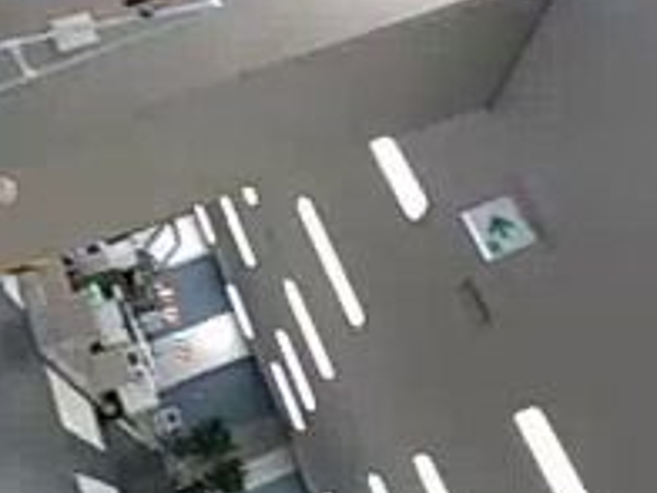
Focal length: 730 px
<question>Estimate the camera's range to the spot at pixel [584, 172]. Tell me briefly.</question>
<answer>Looks like 2.72 m.</answer>
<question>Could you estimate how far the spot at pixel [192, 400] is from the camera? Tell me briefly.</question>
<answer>That's 15.16 m.</answer>
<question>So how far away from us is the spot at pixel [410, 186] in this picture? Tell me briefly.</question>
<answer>Around 4.24 m.</answer>
